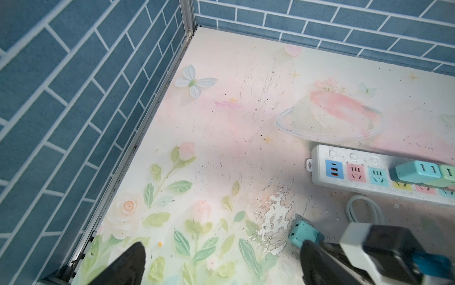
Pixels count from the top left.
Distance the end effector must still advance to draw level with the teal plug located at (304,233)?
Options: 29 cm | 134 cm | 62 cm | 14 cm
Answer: 14 cm
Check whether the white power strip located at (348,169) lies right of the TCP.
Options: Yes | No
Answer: Yes
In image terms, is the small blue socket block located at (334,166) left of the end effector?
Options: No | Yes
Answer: No
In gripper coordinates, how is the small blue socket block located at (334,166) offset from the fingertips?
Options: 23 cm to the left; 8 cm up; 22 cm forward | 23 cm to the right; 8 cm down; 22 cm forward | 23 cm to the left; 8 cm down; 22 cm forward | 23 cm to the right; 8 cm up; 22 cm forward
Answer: 23 cm to the right; 8 cm down; 22 cm forward
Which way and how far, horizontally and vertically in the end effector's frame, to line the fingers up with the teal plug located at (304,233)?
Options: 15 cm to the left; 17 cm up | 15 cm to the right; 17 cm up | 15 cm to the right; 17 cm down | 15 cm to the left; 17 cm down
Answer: 15 cm to the right; 17 cm down
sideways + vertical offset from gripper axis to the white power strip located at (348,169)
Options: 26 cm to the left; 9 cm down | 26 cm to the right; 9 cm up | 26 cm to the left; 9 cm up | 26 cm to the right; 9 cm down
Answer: 26 cm to the right; 9 cm down
